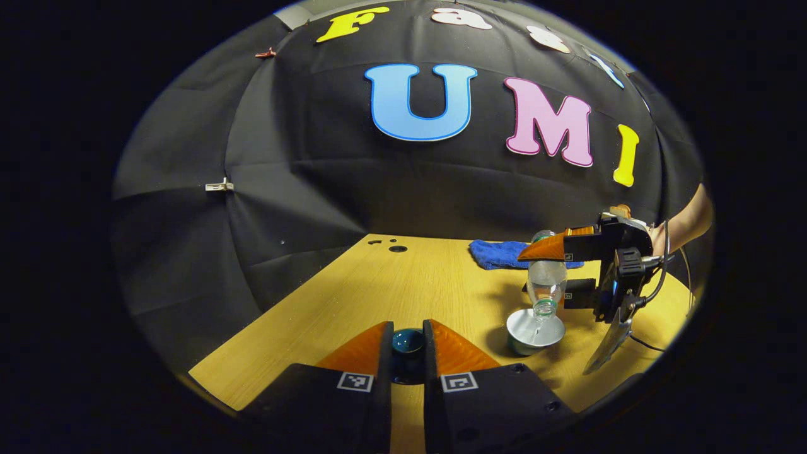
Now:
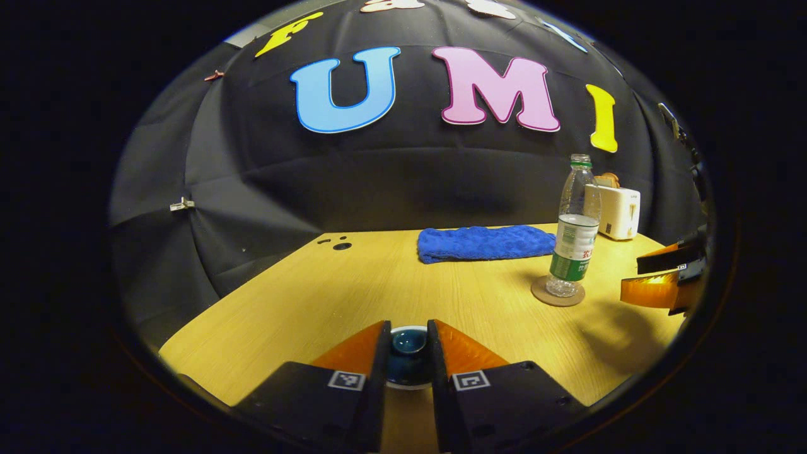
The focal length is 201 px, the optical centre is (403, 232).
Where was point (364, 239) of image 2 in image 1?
[416, 244]
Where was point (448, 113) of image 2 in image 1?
[511, 142]
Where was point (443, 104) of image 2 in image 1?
[508, 132]
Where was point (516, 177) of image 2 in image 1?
[552, 202]
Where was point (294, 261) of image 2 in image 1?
[352, 259]
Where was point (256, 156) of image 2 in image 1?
[312, 147]
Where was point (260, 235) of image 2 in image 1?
[303, 229]
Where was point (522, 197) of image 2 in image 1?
[553, 219]
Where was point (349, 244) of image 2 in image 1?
[404, 247]
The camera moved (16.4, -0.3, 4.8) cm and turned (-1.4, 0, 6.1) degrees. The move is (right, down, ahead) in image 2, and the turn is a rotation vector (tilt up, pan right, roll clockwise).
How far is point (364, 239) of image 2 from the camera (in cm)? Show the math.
Match in image 1: (416, 244)
Lens distortion: small
Without the rotation = (416, 244) rotated by (1.4, 0, -6.1) degrees = (417, 238)
Parallax in x = 417 - 364 = 53 px
Pixels from centre = 417 - 403 = 14 px
Depth = (focal length × move right - pixels from centre × move ahead) / parallax = (201 × 16.4 - 14 × 4.8) / 53 = (3296.4 - 67.2) / 53 = 3229.2 / 53 = 60.9 cm
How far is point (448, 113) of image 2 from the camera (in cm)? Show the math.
Match in image 1: (511, 142)
Lens distortion: too large to triangulate
Depth ≈ 40.6 cm
